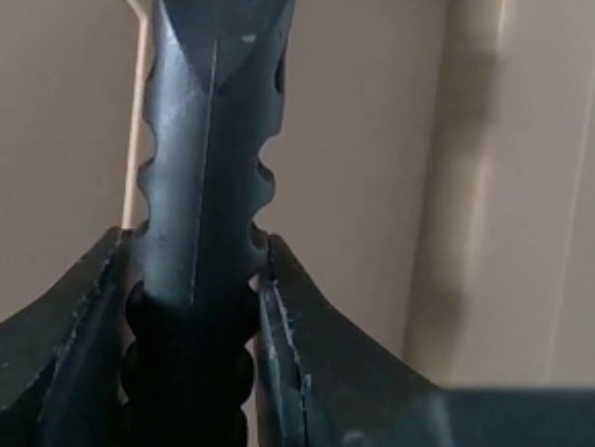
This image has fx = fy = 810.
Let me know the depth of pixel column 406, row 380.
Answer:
8.3 centimetres
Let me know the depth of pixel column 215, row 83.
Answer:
10.9 centimetres
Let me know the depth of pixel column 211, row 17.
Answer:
11.0 centimetres
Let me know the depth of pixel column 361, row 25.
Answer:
22.3 centimetres
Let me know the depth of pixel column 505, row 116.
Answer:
23.7 centimetres
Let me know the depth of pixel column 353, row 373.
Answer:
8.3 centimetres
